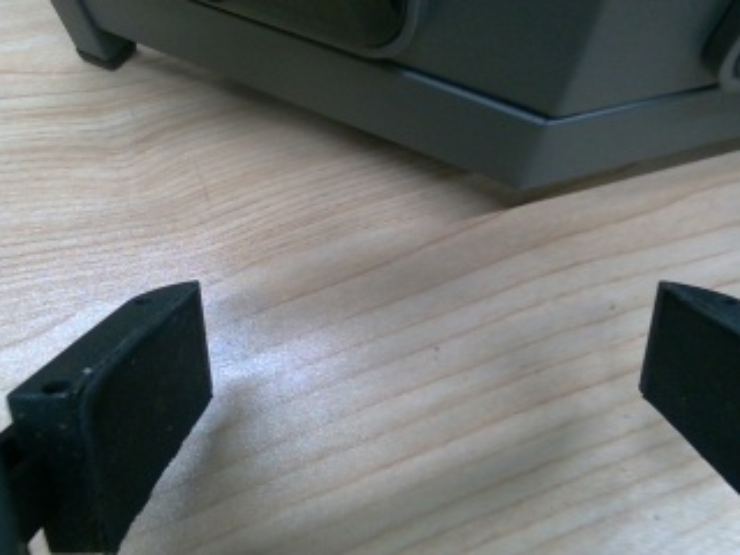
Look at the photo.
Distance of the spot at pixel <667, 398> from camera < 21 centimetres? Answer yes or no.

yes

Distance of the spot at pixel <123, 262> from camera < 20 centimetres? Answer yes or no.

yes

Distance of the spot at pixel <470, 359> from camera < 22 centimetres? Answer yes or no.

yes

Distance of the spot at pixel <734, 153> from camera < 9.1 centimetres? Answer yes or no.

no

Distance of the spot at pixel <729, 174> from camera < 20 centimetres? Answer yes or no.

yes

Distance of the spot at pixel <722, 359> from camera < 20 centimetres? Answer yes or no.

yes

